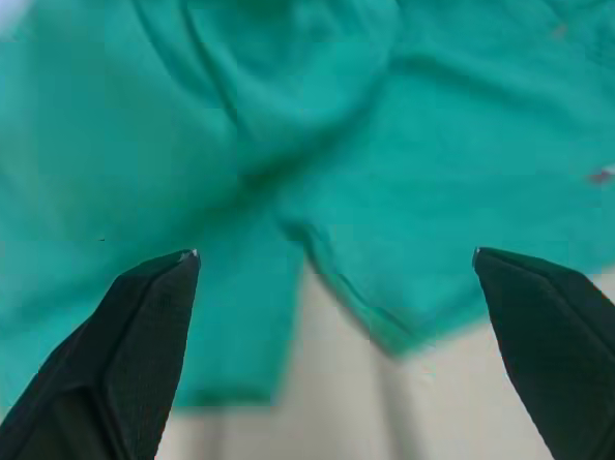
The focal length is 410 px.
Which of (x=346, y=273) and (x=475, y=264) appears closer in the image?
(x=475, y=264)

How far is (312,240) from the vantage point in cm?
22.2

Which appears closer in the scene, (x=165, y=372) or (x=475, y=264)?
(x=165, y=372)

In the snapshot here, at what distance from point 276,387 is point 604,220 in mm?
179

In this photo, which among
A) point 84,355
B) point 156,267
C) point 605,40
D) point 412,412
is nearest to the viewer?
point 84,355

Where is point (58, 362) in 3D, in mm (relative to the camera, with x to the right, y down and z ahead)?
(-38, 20, 61)

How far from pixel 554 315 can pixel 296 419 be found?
134 mm

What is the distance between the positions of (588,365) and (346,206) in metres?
0.170

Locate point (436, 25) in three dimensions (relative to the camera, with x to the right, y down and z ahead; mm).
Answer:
(85, -135, 265)

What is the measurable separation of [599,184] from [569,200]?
0.019m

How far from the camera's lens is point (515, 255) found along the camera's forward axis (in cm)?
9.2

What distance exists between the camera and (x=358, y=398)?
0.178 m

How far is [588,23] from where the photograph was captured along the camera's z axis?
27.1 centimetres

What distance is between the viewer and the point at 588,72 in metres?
0.258

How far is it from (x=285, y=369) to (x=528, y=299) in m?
0.131

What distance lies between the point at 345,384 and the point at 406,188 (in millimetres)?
111

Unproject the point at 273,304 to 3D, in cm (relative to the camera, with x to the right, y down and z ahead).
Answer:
(-1.7, 3.8, 20.6)

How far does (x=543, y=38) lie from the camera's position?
271 millimetres

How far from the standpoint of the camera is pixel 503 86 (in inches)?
9.93

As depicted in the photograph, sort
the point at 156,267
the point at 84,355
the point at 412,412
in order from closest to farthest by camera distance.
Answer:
the point at 84,355
the point at 156,267
the point at 412,412

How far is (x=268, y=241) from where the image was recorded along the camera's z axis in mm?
224

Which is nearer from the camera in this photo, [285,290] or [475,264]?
[475,264]

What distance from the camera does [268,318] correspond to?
0.201 metres
